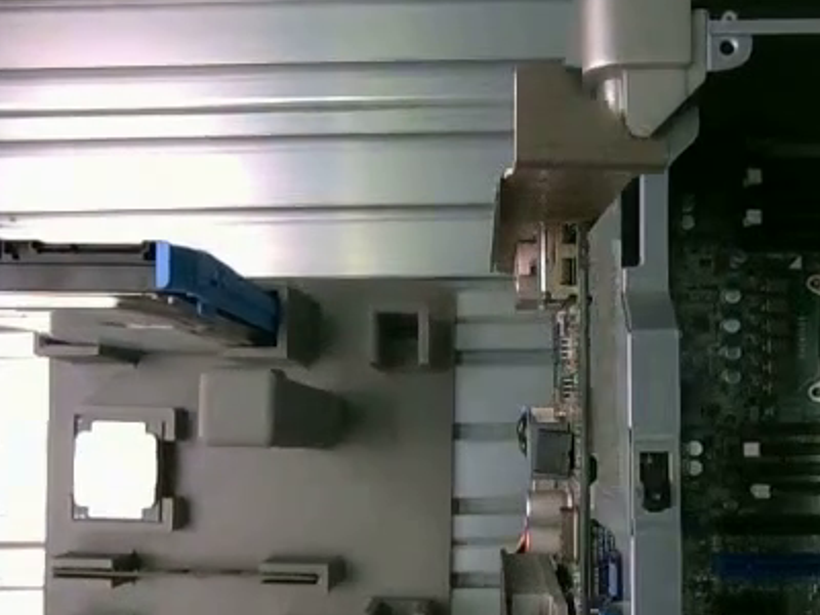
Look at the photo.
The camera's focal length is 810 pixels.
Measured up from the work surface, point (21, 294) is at 156 mm.
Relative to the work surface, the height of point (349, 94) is 0 mm.
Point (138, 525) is 20 mm above the work surface.
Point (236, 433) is 142 mm above the work surface.
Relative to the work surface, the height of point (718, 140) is 30 mm.
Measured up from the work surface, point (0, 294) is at 157 mm.
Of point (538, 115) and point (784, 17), point (784, 17) is lower.
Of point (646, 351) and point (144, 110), point (144, 110) is lower.
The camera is 427 mm above the work surface.
